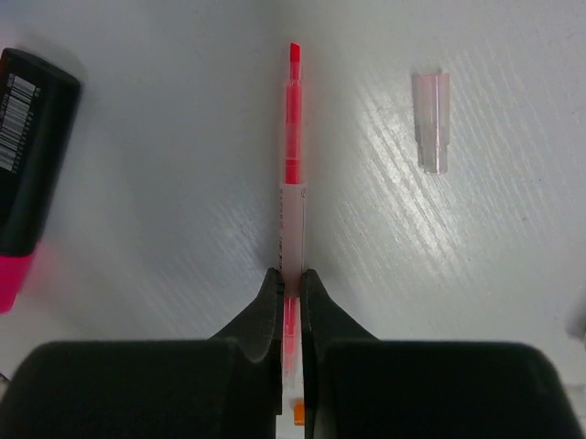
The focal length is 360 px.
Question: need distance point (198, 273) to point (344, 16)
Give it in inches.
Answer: Around 4.3 inches, point to point.

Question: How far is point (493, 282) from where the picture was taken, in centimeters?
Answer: Its depth is about 14.7 centimeters.

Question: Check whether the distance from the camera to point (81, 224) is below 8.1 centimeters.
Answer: No.

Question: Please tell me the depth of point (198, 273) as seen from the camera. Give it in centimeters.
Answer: Maybe 15.0 centimeters.

